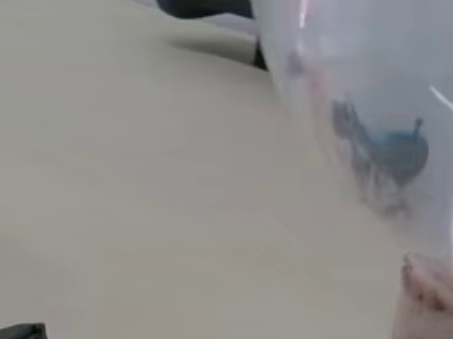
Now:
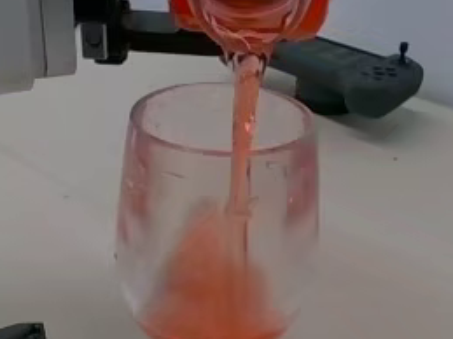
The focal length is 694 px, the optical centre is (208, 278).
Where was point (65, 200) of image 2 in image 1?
out of view
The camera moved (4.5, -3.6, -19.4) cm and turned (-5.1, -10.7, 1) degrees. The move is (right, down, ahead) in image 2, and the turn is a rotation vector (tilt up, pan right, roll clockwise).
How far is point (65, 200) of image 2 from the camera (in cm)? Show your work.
Same point in image 1: out of view, so can't triangulate
Depth by eye ≈ 51.2 cm
